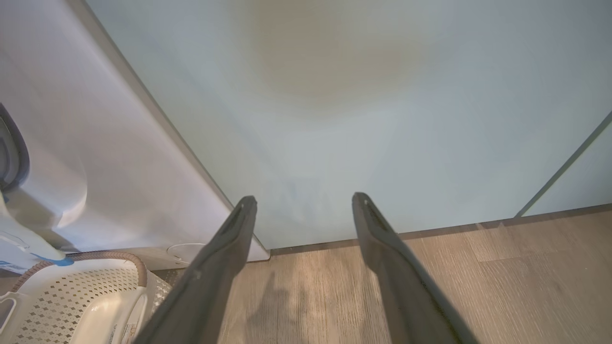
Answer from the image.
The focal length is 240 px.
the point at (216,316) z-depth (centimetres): 6.6
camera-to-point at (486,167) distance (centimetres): 26.2
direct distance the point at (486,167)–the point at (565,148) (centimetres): 8.7
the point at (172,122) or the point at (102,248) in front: point at (172,122)
